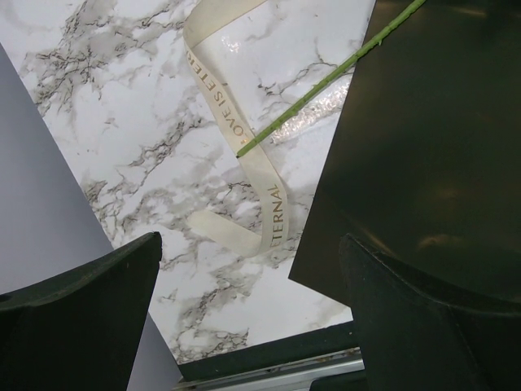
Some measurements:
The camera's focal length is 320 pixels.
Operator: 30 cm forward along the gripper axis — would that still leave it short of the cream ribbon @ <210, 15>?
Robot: No.
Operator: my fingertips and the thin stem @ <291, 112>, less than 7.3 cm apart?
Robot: No.
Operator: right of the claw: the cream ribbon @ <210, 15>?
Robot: No.
